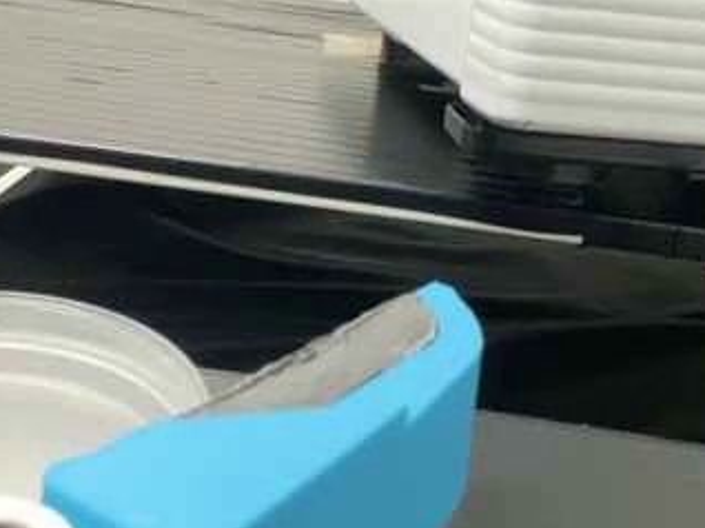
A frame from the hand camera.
Question: For this image, determine the depth of the spot at column 41, row 340. [centimeters]
Answer: approximately 19.4 cm

Question: what depth is the spot at column 198, row 194 at
[centimeters]
Answer: approximately 82.6 cm

Question: How far from the camera would you say the spot at column 568, row 362 is in centimeters?
Answer: approximately 62.6 cm

Question: Looking at this photo, would you say the spot at column 69, row 63 is nearer to the camera than the spot at column 672, row 205?
Answer: no

